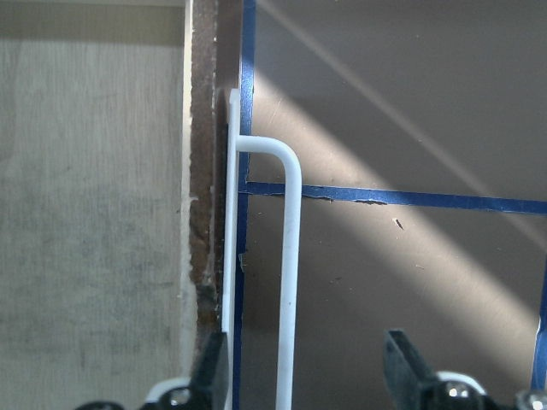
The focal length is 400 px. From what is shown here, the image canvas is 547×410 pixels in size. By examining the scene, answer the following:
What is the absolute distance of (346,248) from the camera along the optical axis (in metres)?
0.317

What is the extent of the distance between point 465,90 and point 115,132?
9.66 inches

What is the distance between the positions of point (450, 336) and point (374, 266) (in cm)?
8.0

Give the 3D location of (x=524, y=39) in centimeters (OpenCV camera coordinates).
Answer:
(18.0, -12.1, 28.5)

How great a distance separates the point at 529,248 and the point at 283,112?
0.213m

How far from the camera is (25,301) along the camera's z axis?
0.227 m

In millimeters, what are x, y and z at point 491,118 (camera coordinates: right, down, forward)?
(160, -65, 293)

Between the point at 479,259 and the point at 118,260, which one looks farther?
the point at 479,259

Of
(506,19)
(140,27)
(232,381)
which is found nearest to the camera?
(140,27)

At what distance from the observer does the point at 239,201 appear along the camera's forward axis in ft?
1.072

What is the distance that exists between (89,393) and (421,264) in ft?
0.803

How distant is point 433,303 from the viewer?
31.0cm

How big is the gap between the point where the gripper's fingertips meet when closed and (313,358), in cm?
18.1

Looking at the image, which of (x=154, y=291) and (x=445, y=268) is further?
(x=445, y=268)

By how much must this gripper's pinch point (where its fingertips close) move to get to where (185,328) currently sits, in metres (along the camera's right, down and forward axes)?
(-0.055, 0.000, 0.029)

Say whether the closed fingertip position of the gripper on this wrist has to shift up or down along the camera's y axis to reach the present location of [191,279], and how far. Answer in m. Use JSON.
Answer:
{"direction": "up", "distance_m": 0.029}

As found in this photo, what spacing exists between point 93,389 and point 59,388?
20 millimetres

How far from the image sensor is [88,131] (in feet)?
0.714

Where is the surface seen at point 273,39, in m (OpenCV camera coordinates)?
(-0.001, -0.132, 0.312)

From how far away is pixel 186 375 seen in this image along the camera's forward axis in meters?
0.192

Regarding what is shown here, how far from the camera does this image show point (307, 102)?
312mm

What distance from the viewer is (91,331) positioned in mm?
228

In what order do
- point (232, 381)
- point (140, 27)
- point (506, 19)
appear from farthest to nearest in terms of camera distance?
point (232, 381)
point (506, 19)
point (140, 27)

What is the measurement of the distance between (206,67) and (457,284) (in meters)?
0.255

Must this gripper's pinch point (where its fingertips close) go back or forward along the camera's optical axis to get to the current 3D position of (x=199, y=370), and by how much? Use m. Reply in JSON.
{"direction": "back", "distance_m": 0.036}

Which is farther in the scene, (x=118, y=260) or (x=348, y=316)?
(x=348, y=316)

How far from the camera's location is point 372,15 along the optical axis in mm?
300
